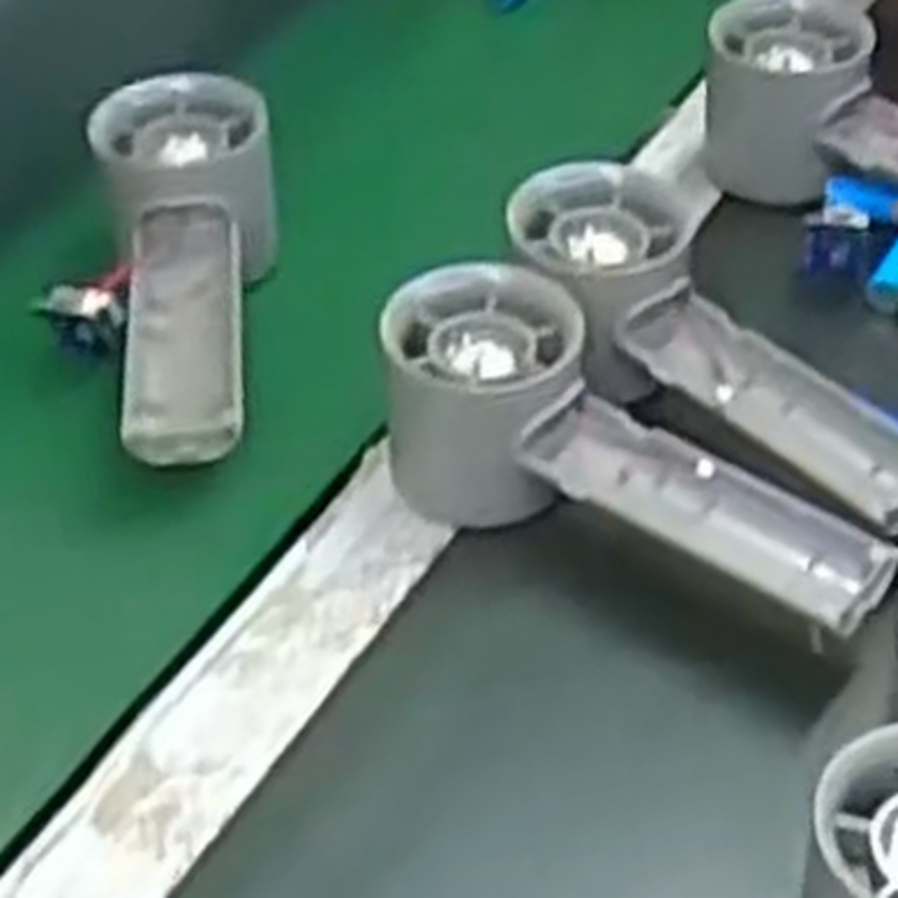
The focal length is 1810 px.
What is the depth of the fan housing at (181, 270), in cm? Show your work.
Endpoints: (171, 73), (214, 464)
Physical size ≈ 12.4 cm
Size in the image = √((214 − 171)² + (464 − 73)²) = 393 px
Distance = focal length × physical size ÷ size in the image = 1810 × 12.4 ÷ 393 = 57.1 cm
